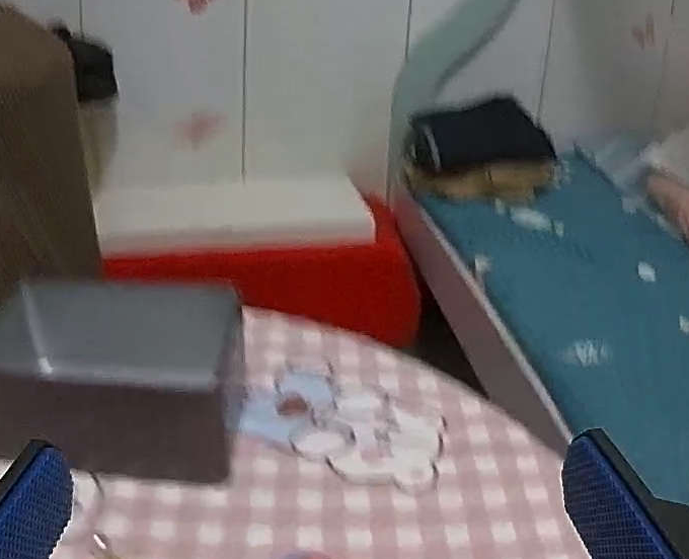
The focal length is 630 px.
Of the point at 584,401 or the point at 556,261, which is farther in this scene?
the point at 556,261

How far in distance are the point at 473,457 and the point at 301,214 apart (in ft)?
3.65

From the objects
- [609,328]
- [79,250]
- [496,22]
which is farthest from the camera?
[496,22]

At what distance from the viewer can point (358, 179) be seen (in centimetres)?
167.1

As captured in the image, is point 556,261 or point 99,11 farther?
point 99,11

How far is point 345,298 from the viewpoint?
1.41m

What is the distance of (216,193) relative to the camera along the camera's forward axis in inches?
59.71

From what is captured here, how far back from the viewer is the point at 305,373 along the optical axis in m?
0.41

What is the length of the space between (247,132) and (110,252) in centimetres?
48.7

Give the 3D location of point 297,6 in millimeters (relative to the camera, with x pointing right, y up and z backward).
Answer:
(-108, 661, -1418)

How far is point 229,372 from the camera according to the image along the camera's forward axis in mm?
321

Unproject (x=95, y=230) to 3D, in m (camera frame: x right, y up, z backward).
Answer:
(-0.507, 0.101, -1.212)

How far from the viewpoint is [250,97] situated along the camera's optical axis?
4.953 feet

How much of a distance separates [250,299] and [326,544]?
3.594ft

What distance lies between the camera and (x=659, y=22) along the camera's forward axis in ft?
5.15

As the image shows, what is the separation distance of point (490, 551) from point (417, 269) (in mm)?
1218

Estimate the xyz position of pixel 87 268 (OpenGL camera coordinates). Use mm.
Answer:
(-504, 21, -1164)

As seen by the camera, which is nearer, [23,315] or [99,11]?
[23,315]

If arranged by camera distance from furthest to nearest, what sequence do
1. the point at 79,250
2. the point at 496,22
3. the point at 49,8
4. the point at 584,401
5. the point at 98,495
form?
the point at 496,22
the point at 49,8
the point at 79,250
the point at 584,401
the point at 98,495

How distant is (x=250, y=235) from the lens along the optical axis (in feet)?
4.41

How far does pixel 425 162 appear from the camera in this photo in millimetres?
1417

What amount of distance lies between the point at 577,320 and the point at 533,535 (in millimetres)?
773

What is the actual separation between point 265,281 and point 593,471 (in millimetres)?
1266
